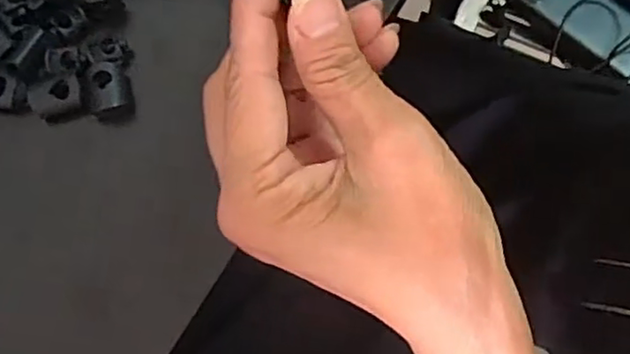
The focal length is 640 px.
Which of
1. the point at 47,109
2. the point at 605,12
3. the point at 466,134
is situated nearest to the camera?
the point at 47,109

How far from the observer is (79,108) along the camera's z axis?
0.826 feet

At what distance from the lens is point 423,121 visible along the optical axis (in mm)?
192

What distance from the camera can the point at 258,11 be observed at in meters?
0.193

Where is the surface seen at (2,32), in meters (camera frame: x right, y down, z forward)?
(-0.124, -0.057, 0.253)

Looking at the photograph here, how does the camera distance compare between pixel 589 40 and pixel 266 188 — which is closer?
pixel 266 188

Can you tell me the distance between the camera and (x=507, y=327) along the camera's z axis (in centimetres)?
19.2

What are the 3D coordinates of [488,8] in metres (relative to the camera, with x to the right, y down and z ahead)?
(0.199, -0.194, 0.732)

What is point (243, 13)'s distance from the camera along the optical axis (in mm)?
192

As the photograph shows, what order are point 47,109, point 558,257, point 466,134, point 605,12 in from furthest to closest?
point 605,12
point 466,134
point 558,257
point 47,109

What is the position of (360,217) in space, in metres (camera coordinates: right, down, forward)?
(0.013, 0.012, 0.183)

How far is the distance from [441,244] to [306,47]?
7.2cm

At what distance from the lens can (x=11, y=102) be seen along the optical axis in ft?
0.823

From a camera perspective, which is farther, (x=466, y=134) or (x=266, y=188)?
(x=466, y=134)

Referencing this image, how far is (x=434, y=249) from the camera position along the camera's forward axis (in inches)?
7.18

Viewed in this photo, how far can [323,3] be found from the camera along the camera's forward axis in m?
0.190

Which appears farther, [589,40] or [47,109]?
[589,40]

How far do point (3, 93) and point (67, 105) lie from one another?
2.6 centimetres

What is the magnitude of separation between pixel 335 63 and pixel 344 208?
0.045 metres

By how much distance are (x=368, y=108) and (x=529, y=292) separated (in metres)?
0.215

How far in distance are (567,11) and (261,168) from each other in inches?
24.06

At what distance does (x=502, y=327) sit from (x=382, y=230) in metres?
0.048

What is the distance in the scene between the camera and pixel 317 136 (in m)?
0.224
